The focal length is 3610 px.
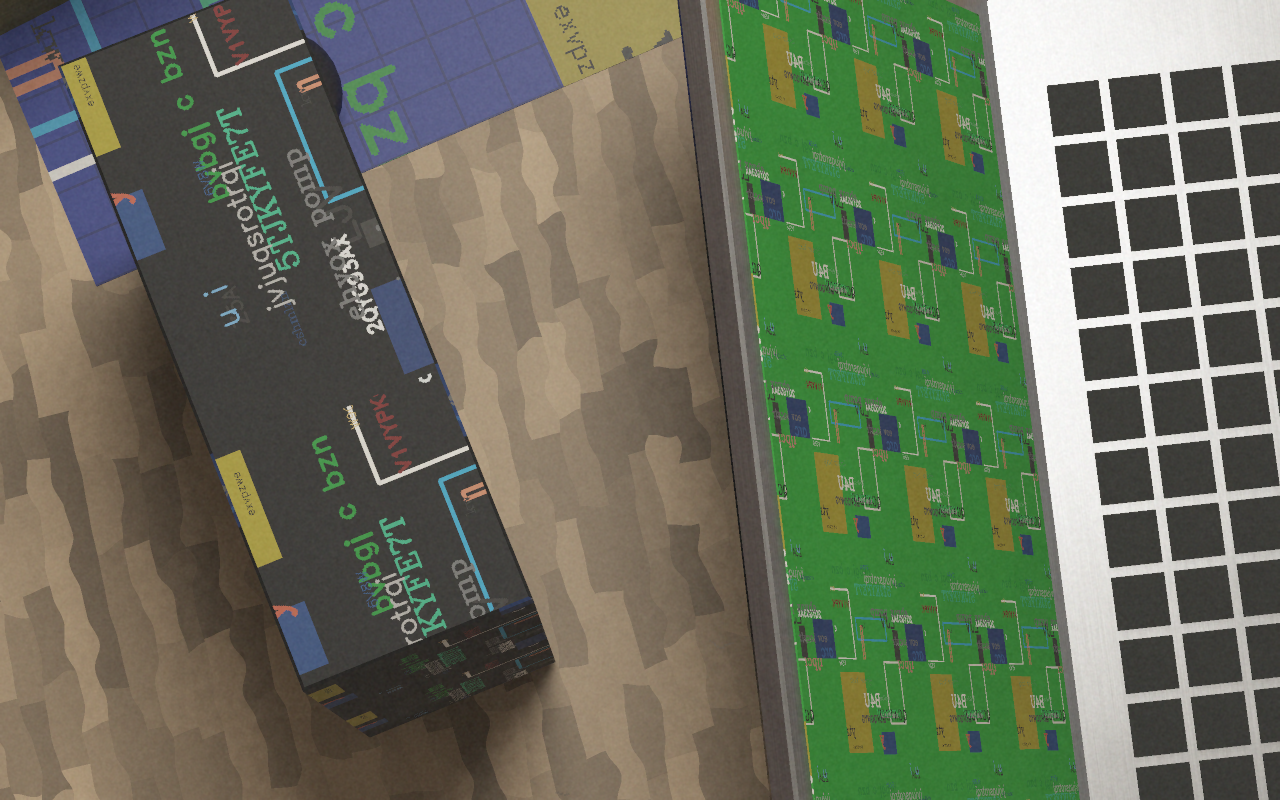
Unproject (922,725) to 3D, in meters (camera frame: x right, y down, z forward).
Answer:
(0.076, 0.088, 0.974)

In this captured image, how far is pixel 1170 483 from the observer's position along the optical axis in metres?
1.087

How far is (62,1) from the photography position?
3.676ft

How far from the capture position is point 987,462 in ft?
3.432

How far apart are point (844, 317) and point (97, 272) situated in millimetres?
261

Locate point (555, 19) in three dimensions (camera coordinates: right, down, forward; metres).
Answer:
(-0.026, -0.118, 1.121)

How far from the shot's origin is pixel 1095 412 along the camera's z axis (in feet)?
3.577

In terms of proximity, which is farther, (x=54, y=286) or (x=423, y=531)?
(x=54, y=286)

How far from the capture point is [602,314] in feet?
3.636

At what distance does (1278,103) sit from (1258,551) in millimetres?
138

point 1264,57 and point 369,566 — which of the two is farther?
point 1264,57

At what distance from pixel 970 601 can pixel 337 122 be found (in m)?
0.241

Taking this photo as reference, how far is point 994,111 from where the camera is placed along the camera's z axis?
110.0cm

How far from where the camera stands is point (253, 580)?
1.097 meters

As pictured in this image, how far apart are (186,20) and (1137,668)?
360mm

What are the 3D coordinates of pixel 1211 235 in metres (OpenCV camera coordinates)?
(0.174, -0.050, 1.098)

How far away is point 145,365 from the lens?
43.56 inches

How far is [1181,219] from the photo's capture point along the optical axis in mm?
1100

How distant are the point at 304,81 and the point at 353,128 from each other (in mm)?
215

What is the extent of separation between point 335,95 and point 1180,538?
28.7 cm

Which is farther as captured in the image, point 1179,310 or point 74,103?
point 1179,310
